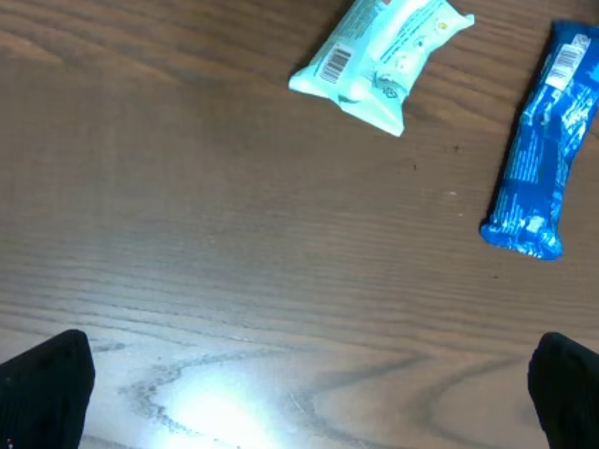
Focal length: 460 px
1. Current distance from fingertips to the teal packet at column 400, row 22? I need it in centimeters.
27.6 cm
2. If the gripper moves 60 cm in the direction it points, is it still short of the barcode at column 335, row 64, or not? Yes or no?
no
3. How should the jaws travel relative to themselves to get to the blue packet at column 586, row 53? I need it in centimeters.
right 21.3 cm, up 1.5 cm, forward 29.3 cm
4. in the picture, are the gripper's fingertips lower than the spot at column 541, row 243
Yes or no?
yes
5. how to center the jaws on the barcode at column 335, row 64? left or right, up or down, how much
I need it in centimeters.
right 1.8 cm, up 1.4 cm
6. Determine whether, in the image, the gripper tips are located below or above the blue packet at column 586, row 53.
below
